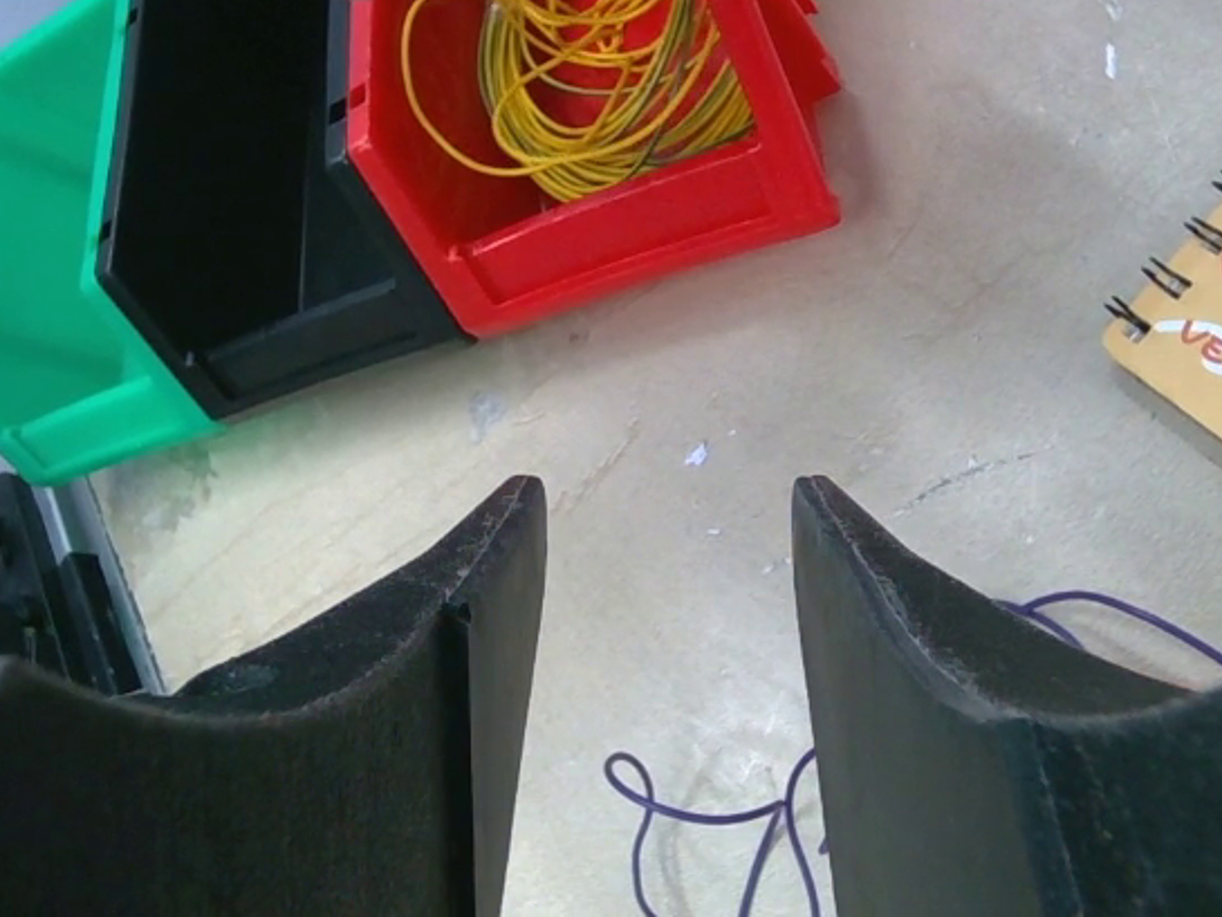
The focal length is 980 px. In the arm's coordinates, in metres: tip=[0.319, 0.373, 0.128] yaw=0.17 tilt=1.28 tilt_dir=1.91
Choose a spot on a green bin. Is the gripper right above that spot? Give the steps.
Green bin: at (41, 366)
Where the gripper would land: (906, 585)
Error right in the image ≈ -0.352 m
Error up in the image ≈ 0.113 m
Image right, in the arm's axes = (cos(yaw), sin(yaw)) = (cos(0.17), sin(0.17)) = (0.986, 0.169)
Image up, in the arm's axes = (-sin(yaw), cos(yaw)) = (-0.169, 0.986)
Move = error right × image right + error up × image up = -0.352 × (0.986, 0.169) + 0.113 × (-0.169, 0.986) = (-0.366, 0.052) m
New position = tip + move = (0.319, 0.373) + (-0.366, 0.052) = (-0.047, 0.425) m
Distance to move = √((-0.366)² + 0.052²) = 0.370 m
Lined up (within 0.02 m)? 0.370 ≥ 0.02, so no
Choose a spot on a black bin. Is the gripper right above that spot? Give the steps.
Black bin: at (265, 283)
Where the gripper would land: (906, 585)
Error right in the image ≈ -0.233 m
Error up in the image ≈ 0.130 m
Image right, in the arm's axes = (cos(yaw), sin(yaw)) = (cos(0.17), sin(0.17)) = (0.986, 0.169)
Image up, in the arm's axes = (-sin(yaw), cos(yaw)) = (-0.169, 0.986)
Move = error right × image right + error up × image up = -0.233 × (0.986, 0.169) + 0.130 × (-0.169, 0.986) = (-0.252, 0.089) m
New position = tip + move = (0.319, 0.373) + (-0.252, 0.089) = (0.067, 0.462) m
Distance to move = √((-0.252)² + 0.089²) = 0.267 m
Lined up (within 0.02 m)? 0.267 ≥ 0.02, so no
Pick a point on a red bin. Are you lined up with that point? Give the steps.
Red bin: at (523, 256)
Where the gripper would land: (906, 585)
Error right in the image ≈ -0.089 m
Error up in the image ≈ 0.094 m
Image right, in the arm's axes = (cos(yaw), sin(yaw)) = (cos(0.17), sin(0.17)) = (0.986, 0.169)
Image up, in the arm's axes = (-sin(yaw), cos(yaw)) = (-0.169, 0.986)
Move = error right × image right + error up × image up = -0.089 × (0.986, 0.169) + 0.094 × (-0.169, 0.986) = (-0.104, 0.078) m
New position = tip + move = (0.319, 0.373) + (-0.104, 0.078) = (0.215, 0.451) m
Distance to move = √((-0.104)² + 0.078²) = 0.130 m
Lined up (within 0.02 m)? 0.130 ≥ 0.02, so no
